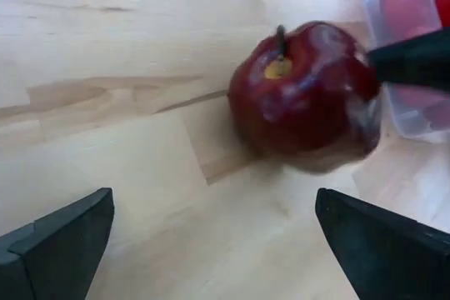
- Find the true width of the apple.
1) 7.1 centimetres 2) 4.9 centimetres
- 1
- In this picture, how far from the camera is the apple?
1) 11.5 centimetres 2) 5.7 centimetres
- 1
